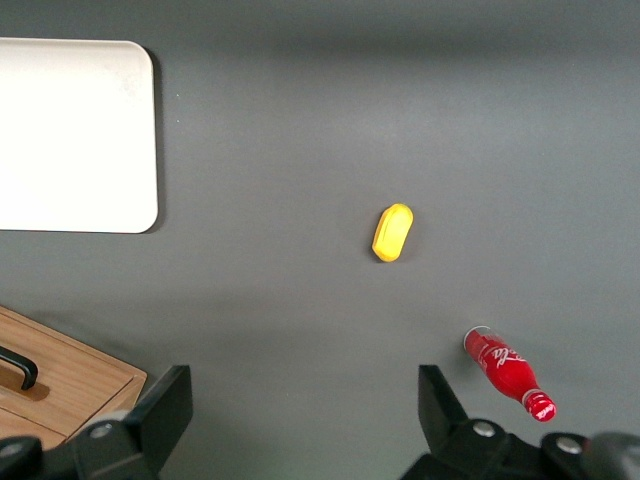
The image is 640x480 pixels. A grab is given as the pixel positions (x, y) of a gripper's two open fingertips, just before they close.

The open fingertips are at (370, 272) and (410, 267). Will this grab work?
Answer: No

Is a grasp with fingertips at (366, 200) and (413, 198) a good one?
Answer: No

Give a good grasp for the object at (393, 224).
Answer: [[371, 223], [408, 238]]

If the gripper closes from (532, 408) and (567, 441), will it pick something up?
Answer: No

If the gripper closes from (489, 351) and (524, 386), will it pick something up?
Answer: No

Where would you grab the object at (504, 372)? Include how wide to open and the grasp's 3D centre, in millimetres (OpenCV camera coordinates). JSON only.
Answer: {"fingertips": [[505, 416], [552, 372]], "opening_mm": 73, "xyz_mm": [234, 176, 437]}

